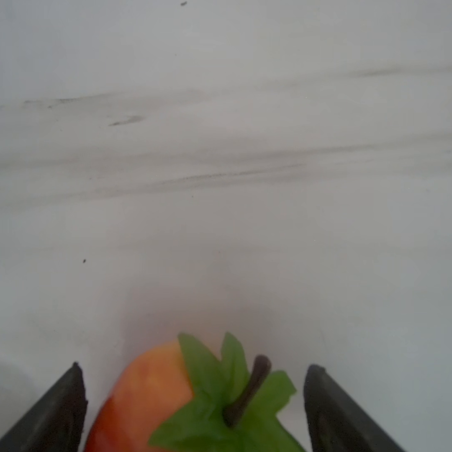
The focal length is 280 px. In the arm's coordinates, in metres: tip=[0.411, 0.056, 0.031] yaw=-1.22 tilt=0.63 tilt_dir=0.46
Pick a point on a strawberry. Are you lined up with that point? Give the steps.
Strawberry: pixel (145, 418)
Going straight down, the gripper lands at: (196, 382)
Gap right in the picture ≈ -0.013 m
Gap up in the picture ≈ -0.004 m
Picture right, in the arm's axes = (cos(yaw), sin(yaw)) = (cos(-1.22), sin(-1.22)) = (0.344, -0.939)
Picture up, in the arm's axes = (-sin(yaw), cos(yaw)) = (0.939, 0.344)
Move = gap right * picture right + gap up * picture up = -0.013 * (0.344, -0.939) + (-0.004) * (0.939, 0.344) = (-0.008, 0.011) m
Target = tip + move = (0.411, 0.056) + (-0.008, 0.011) = (0.403, 0.067) m
Length of the move = sqrt((-0.008)^2 + 0.011^2) = 0.014 m
Lined up (within 0.02 m)? 0.014 < 0.02, so yes
